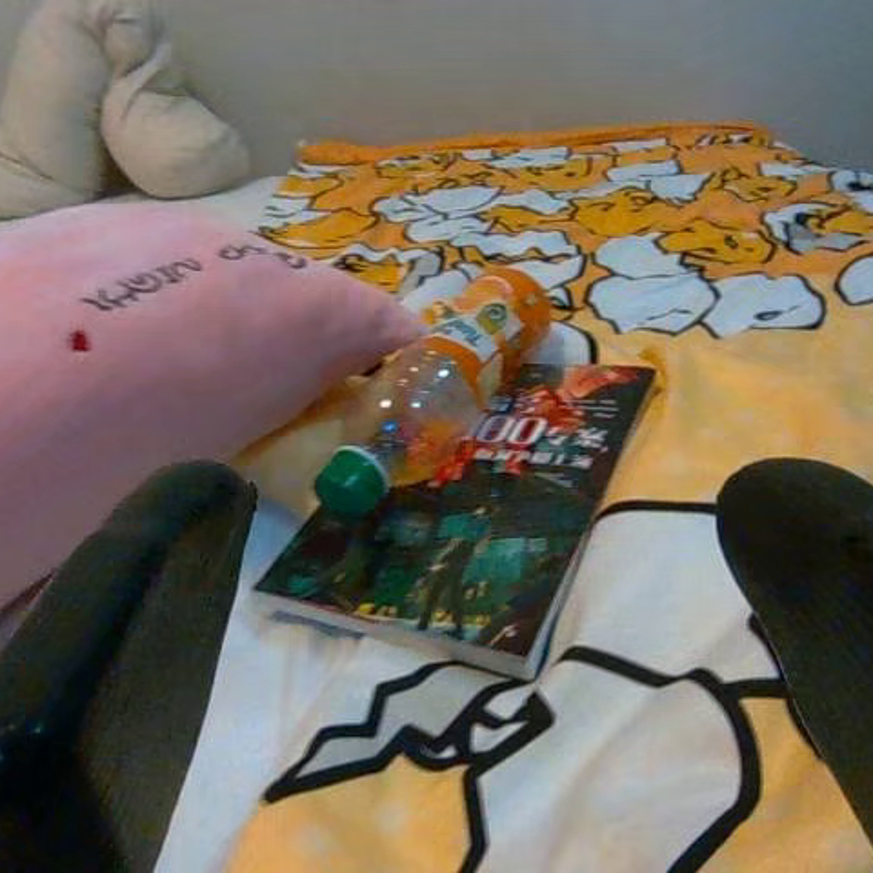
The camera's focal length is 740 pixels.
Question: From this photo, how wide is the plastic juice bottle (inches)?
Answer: Roughly 2 inches.

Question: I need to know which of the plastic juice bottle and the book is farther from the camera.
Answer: It would be the plastic juice bottle.

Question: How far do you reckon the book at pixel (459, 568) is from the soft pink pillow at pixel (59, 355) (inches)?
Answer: My estimate is 7 inches.

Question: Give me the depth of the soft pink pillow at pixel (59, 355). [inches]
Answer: 12 inches, roughly.

